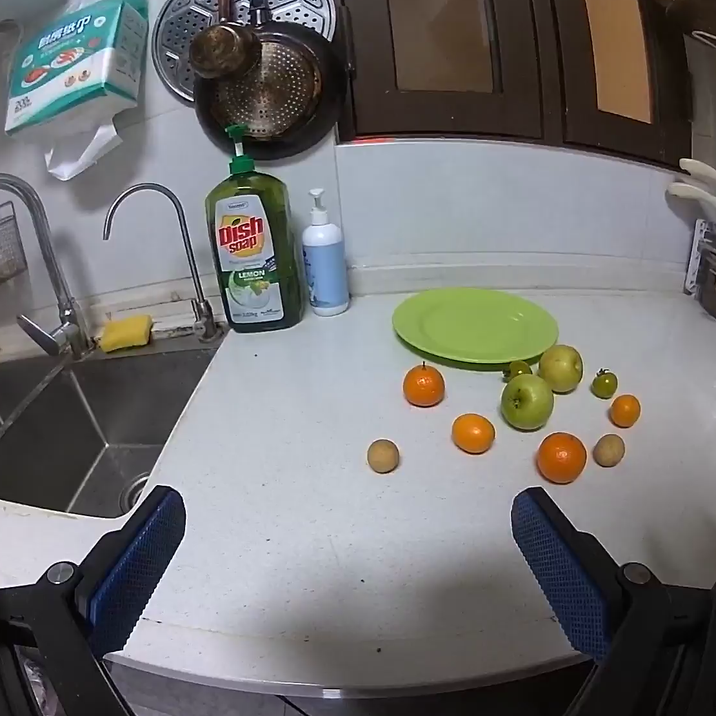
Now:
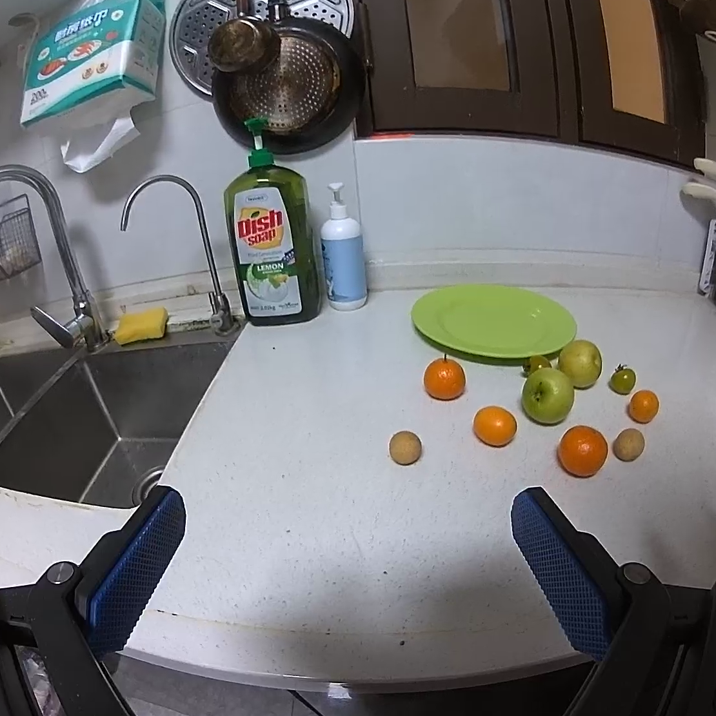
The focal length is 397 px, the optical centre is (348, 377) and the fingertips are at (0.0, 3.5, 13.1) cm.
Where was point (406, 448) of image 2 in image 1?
[383, 457]
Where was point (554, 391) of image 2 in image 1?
[533, 398]
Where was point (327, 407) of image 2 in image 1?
[307, 414]
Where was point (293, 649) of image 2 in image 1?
[272, 656]
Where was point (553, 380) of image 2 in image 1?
[532, 386]
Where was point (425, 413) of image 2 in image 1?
[403, 420]
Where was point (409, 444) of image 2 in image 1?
[386, 453]
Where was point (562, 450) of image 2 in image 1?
[541, 457]
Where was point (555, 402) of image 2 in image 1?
[533, 408]
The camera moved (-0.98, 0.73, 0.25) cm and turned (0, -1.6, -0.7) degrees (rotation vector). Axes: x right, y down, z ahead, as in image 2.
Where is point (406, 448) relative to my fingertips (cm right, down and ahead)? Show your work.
Match in image 1: (383, 457)
Lens distortion: small
Corrected for the turn = (383, 457) rotated by (0, 1.6, 0.7) degrees = (393, 458)
Shift in x = 393 - 406 = -13 px
Pixels from centre = 393 - 348 = 45 px
Depth = (focal length * move right - pixels from centre * move ahead) / shift = (397 * (-0.98) - 45 * 0.25) / (-13) = (-389.06 - 11.25) / (-13) = -400.31 / (-13) = 30.8 cm
Right of the camera: about 4.6 cm
Down from the camera: about 5.7 cm
Offset = (right, down, depth) - fingertips = (4.6, 5.7, 30.8) - (0.0, 3.5, 13.1) = (4.6, 2.2, 17.7) cm
Is that point where the fingertips would close? no
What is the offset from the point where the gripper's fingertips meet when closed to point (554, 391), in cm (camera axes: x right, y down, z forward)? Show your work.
Match in image 1: (533, 398)
Lens distortion: too large to triangulate
Depth by eye: about 31.2 cm
Right of the camera: about 17.9 cm
Down from the camera: about 1.3 cm
Offset = (right, down, depth) - fingertips = (17.9, 1.3, 31.2) - (0.0, 3.5, 13.1) = (17.9, -2.2, 18.1) cm
Is that point where the fingertips would close? no
